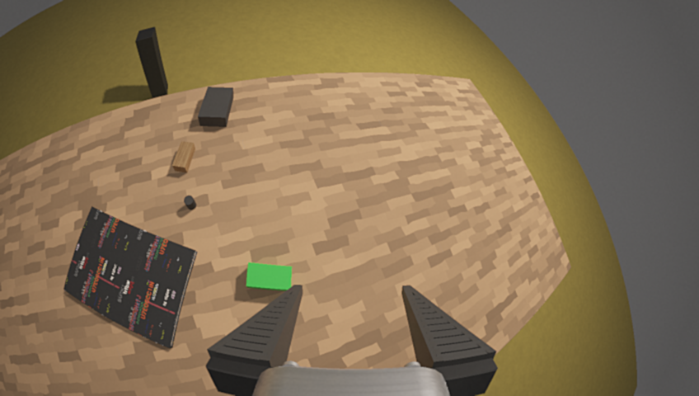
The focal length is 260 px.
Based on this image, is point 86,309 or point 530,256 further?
point 530,256

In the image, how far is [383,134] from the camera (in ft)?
1.851

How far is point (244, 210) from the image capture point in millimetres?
403

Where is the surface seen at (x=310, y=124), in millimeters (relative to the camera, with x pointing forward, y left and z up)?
(515, 79, 150)

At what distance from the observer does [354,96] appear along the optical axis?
589mm

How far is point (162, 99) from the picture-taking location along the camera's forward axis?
433mm

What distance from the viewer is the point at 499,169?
65.5cm

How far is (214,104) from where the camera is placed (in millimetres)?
434

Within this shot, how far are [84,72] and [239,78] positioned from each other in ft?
4.894

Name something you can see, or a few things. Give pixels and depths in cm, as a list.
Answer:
- book (130, 275): 28.8 cm
- cap (189, 202): 35.6 cm
- block (269, 276): 34.6 cm

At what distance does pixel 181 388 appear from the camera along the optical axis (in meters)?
0.256

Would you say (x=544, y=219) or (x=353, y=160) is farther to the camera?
(x=544, y=219)

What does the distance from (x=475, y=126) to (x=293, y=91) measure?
20.65 inches

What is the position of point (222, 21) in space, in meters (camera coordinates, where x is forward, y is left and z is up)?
(1.798, 1.148, 1.593)

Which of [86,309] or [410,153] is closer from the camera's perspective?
[86,309]

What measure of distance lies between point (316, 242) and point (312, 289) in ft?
0.247

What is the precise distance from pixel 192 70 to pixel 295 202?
1728 millimetres

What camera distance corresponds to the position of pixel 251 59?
5.502 ft
